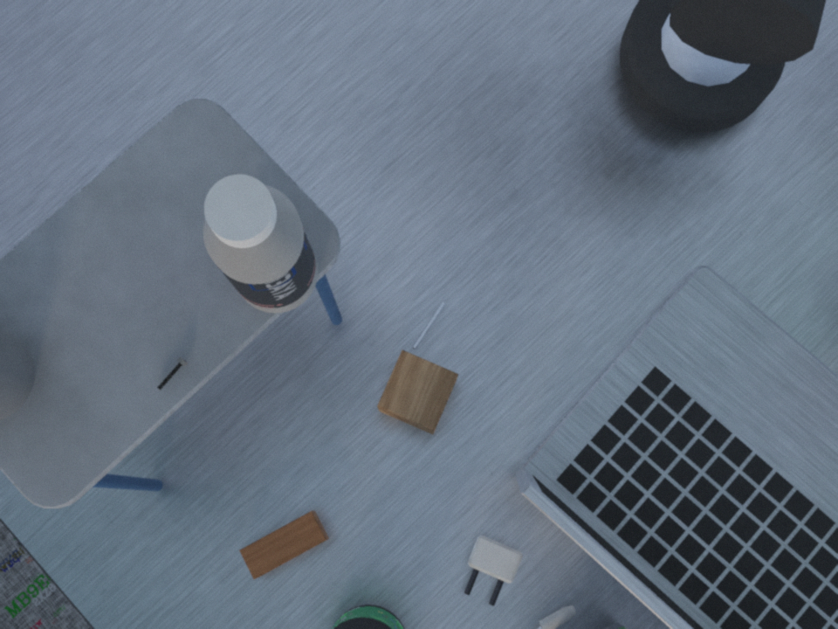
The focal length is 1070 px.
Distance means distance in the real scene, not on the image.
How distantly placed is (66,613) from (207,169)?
3.786 ft

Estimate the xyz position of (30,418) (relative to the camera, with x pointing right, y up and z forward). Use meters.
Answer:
(-0.210, -0.056, 0.580)

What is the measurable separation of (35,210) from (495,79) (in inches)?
14.49

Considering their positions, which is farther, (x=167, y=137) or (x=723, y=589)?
(x=723, y=589)

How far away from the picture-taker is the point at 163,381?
579 millimetres

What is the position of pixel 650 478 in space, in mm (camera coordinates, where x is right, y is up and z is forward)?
(167, -118, 771)

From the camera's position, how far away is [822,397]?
783mm

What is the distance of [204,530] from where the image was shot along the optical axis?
77.6cm

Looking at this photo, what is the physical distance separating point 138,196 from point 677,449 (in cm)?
41.9

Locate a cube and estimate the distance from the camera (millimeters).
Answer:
(417, 391), 751 millimeters

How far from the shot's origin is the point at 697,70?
0.780 m

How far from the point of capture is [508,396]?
79.4cm

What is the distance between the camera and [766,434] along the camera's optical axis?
30.62 inches

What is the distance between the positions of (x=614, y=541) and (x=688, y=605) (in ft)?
0.221

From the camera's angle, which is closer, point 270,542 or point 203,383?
point 203,383

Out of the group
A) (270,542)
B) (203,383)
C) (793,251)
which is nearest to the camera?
(203,383)

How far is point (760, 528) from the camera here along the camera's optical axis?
0.766m

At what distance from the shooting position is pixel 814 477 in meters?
0.772
